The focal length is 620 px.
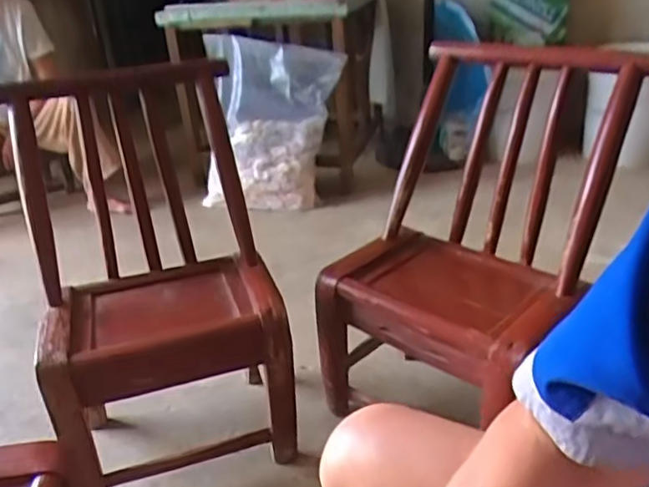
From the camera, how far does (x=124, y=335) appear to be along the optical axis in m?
0.961

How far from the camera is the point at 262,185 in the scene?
2.124 metres

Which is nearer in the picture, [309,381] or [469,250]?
[469,250]

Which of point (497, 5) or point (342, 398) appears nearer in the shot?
point (342, 398)

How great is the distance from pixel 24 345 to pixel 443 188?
1537mm

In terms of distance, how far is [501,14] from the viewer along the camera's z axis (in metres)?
2.185

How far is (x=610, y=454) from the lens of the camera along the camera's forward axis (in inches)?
13.15

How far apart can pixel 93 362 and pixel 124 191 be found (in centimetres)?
151.2

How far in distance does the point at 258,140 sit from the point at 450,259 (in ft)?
3.522

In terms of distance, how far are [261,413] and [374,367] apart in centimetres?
24.3

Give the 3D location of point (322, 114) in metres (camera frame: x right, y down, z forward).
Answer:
(-0.006, -0.426, 2.075)

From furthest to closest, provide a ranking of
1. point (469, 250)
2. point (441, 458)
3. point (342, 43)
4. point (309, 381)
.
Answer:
point (342, 43) > point (309, 381) > point (469, 250) > point (441, 458)

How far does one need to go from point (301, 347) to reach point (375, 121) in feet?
3.484

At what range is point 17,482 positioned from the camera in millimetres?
695

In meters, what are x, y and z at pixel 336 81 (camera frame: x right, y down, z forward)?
(0.037, -0.524, 2.031)

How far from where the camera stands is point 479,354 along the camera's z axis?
88.3 centimetres

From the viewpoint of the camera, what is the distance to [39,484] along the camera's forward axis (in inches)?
27.06

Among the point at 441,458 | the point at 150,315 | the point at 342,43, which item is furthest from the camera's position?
the point at 342,43

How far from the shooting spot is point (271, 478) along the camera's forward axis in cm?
107.3

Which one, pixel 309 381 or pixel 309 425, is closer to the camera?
pixel 309 425

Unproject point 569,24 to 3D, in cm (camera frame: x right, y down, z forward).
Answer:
(92.3, -82.5, 238.8)

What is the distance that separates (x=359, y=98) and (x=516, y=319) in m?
1.426

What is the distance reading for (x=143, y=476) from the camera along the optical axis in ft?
3.330
